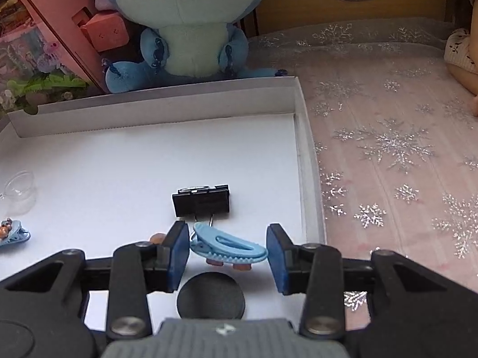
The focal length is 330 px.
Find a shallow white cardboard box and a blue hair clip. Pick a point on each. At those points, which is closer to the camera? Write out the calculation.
Shallow white cardboard box: at (107, 162), depth: about 25.7 cm
Blue hair clip: at (219, 247), depth: about 14.9 cm
Compare the depths: 14.9 < 25.7
Answer: blue hair clip
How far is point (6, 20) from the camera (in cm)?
26.7
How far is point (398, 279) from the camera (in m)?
0.069
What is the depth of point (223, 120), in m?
0.273
